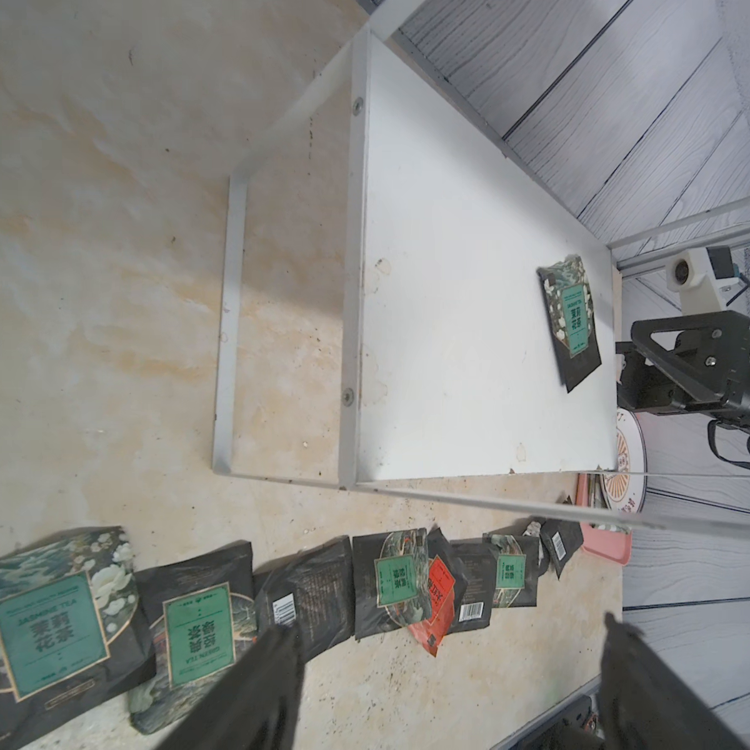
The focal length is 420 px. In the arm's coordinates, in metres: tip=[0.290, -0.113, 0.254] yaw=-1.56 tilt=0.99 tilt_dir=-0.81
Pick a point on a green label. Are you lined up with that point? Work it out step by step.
Green label: pixel (49, 626)
Spot straight below the gripper: (146, 527)
Error right in the picture: about -0.040 m
Error up in the picture: about -0.043 m
Picture right, in the arm's axes = (cos(yaw), sin(yaw)) = (cos(-1.56), sin(-1.56)) = (0.011, -1.000)
Picture up, in the arm's axes = (-sin(yaw), cos(yaw)) = (1.000, 0.011)
Move = error right * picture right + error up * picture up = -0.040 * (0.011, -1.000) + (-0.043) * (1.000, 0.011) = (-0.043, 0.040) m
New position = tip + move = (0.290, -0.113) + (-0.043, 0.040) = (0.247, -0.073) m
Length of the move = sqrt((-0.043)^2 + 0.040^2) = 0.059 m
Lined up (within 0.02 m)? 0.059 >= 0.02, so no
